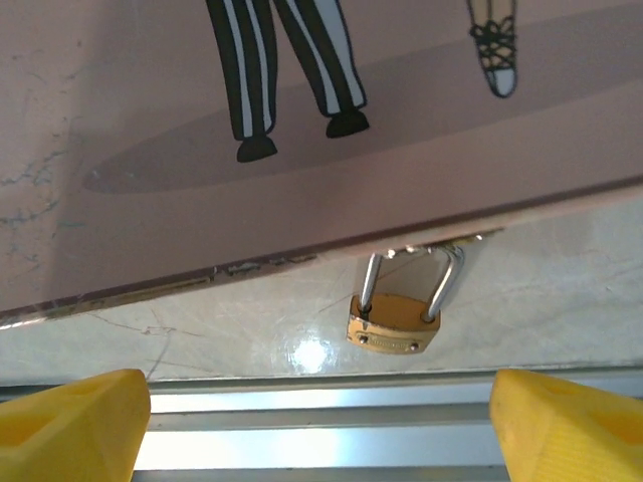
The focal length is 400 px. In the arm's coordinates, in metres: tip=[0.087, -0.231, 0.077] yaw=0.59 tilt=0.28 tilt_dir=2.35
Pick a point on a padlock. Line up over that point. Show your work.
Padlock: at (394, 326)
Spot straight below the gripper: (326, 302)
Gap right in the picture ≈ 0.023 m
Gap up in the picture ≈ 0.000 m
Picture right, in the arm's axes = (cos(yaw), sin(yaw)) = (cos(0.59), sin(0.59)) = (0.831, 0.556)
Picture up, in the arm's axes = (-sin(yaw), cos(yaw)) = (-0.556, 0.831)
Move = gap right × picture right + gap up × picture up = 0.023 × (0.831, 0.556) + 0.000 × (-0.556, 0.831) = (0.019, 0.013) m
Goal = tip + move = (0.087, -0.231) + (0.019, 0.013) = (0.106, -0.218) m
Distance to move = √(0.019² + 0.013²) = 0.023 m
Lined up to begin with (within 0.02 m)? 0.023 ≥ 0.02, so no
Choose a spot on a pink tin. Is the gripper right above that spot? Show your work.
Pink tin: at (452, 151)
Spot straight below the gripper: (326, 302)
Gap right in the picture ≈ 0.021 m
Gap up in the picture ≈ 0.053 m
Picture right, in the arm's axes = (cos(yaw), sin(yaw)) = (cos(0.59), sin(0.59)) = (0.831, 0.556)
Picture up, in the arm's axes = (-sin(yaw), cos(yaw)) = (-0.556, 0.831)
Move = gap right × picture right + gap up × picture up = 0.021 × (0.831, 0.556) + 0.053 × (-0.556, 0.831) = (-0.012, 0.056) m
Goal = tip + move = (0.087, -0.231) + (-0.012, 0.056) = (0.075, -0.175) m
Distance to move = √((-0.012)² + 0.056²) = 0.057 m
Lined up (within 0.02 m)? 0.057 ≥ 0.02, so no
